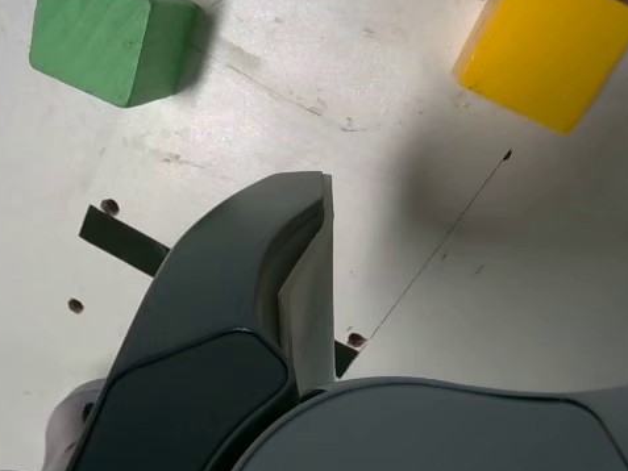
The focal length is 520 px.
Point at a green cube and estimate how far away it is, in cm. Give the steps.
Position in the image: (111, 30)
Edges: (34, 10), (186, 59)
Size in pixels = √((186 − 34)² + (59 − 10)²) = 160 px
True size ≈ 5.7 cm
Distance = focal length × true size ÷ size in pixels = 520 × 5.7 ÷ 160 = 18.5 cm
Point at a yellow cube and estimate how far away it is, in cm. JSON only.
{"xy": [548, 44], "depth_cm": 15.6}
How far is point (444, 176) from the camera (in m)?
0.215
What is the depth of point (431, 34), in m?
0.195
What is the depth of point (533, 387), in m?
0.246
